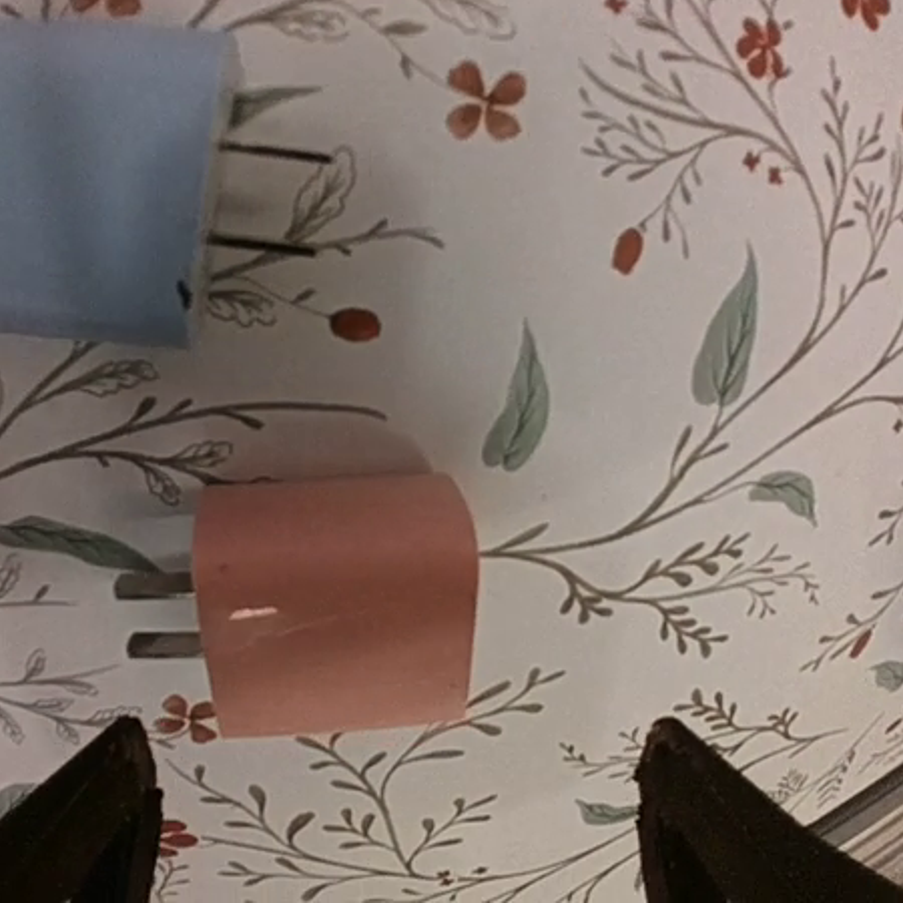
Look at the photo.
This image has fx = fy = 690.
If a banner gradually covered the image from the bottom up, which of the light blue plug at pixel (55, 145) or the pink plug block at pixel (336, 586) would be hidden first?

the pink plug block

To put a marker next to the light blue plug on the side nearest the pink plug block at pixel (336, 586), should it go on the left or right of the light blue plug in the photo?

right

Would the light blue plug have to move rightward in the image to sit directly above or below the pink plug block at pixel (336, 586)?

yes

